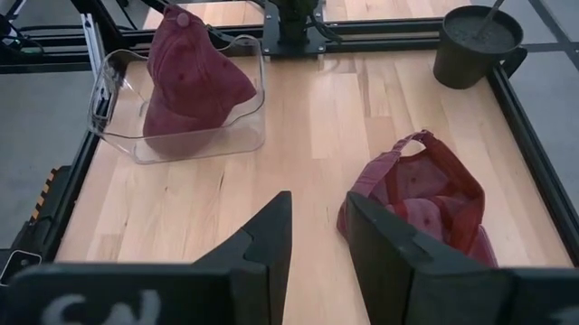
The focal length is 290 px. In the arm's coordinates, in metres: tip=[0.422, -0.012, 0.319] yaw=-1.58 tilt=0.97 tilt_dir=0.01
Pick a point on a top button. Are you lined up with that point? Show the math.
Top button: at (182, 18)
Going straight down, the gripper lands at: (302, 322)
Gap right in the picture ~ -0.154 m
Gap up in the picture ~ 0.323 m
Picture right, in the arm's axes = (cos(yaw), sin(yaw)) = (cos(-1.58), sin(-1.58)) = (-0.009, -1.000)
Picture up, in the arm's axes = (-sin(yaw), cos(yaw)) = (1.000, -0.009)
Move = gap right * picture right + gap up * picture up = -0.154 * (-0.009, -1.000) + 0.323 * (1.000, -0.009) = (0.324, 0.151) m
Goal = tip + move = (0.422, -0.012) + (0.324, 0.151) = (0.746, 0.139) m
Distance to move = sqrt(0.324**2 + 0.151**2) = 0.357 m
Lined up (within 0.02 m)? 0.357 >= 0.02, so no
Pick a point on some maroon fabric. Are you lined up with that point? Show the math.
Maroon fabric: at (422, 185)
Going straight down, the gripper lands at: (302, 322)
Gap right in the picture ~ 0.193 m
Gap up in the picture ~ 0.189 m
Picture right, in the arm's axes = (cos(yaw), sin(yaw)) = (cos(-1.58), sin(-1.58)) = (-0.009, -1.000)
Picture up, in the arm's axes = (-sin(yaw), cos(yaw)) = (1.000, -0.009)
Move = gap right * picture right + gap up * picture up = 0.193 * (-0.009, -1.000) + 0.189 * (1.000, -0.009) = (0.187, -0.195) m
Goal = tip + move = (0.422, -0.012) + (0.187, -0.195) = (0.609, -0.207) m
Distance to move = sqrt(0.187**2 + (-0.195)**2) = 0.270 m
Lined up (within 0.02 m)? 0.270 >= 0.02, so no
